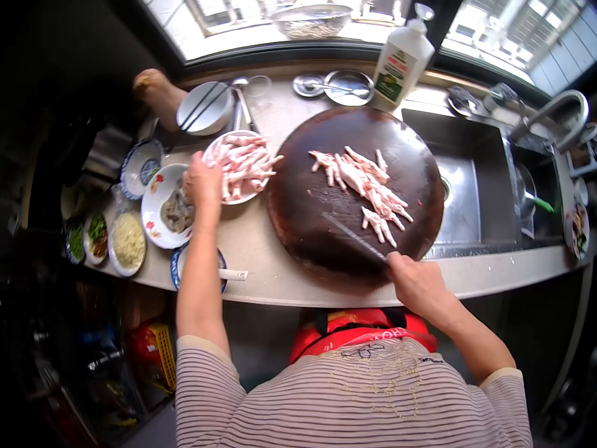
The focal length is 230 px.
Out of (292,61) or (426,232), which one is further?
(292,61)

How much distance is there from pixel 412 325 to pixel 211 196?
0.43 m

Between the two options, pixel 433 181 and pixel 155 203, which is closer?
pixel 433 181

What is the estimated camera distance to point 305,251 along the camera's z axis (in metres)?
0.44

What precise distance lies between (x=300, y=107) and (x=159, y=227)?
17.58 inches

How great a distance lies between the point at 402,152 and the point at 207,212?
0.41 m

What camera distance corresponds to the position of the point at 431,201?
0.43 m

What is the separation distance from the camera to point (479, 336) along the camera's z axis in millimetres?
225

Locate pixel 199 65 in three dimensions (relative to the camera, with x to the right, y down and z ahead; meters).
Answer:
(-0.287, -0.441, 0.489)

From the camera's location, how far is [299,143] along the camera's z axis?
466 millimetres

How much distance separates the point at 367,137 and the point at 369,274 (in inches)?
11.27

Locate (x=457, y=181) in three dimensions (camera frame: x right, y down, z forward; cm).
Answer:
(53.5, -14.1, 63.0)

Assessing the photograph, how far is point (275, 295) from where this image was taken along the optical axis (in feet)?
1.58

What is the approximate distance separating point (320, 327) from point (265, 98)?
0.55 meters

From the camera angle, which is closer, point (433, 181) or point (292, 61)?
point (433, 181)

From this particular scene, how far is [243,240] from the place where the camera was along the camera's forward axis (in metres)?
0.51

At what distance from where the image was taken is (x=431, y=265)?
0.980 feet

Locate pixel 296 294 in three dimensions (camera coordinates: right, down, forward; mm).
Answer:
(-5, 150, 473)

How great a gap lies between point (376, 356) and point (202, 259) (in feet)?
0.90

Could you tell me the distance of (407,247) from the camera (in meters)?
0.43

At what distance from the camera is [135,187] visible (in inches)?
21.02
